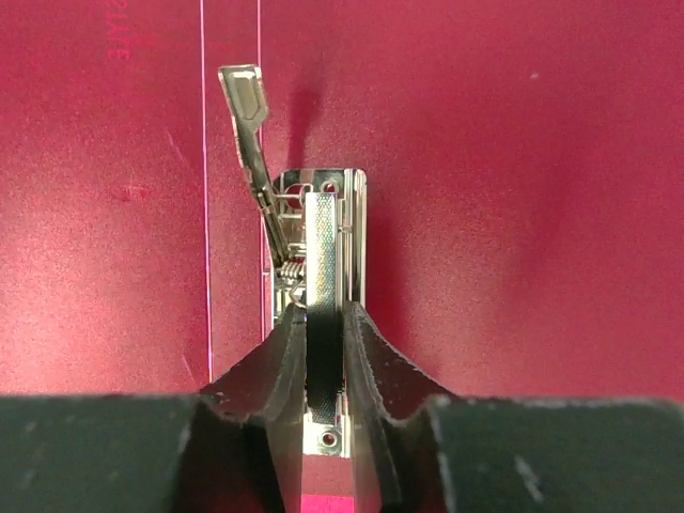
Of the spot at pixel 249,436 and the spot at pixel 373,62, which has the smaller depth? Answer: spot at pixel 249,436
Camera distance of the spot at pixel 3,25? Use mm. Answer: 142
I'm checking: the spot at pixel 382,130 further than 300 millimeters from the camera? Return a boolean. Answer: false
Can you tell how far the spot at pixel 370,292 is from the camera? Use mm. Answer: 163
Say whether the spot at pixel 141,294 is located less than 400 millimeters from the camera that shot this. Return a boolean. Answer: true
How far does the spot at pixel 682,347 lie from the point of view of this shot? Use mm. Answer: 176
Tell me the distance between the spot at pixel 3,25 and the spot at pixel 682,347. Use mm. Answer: 261
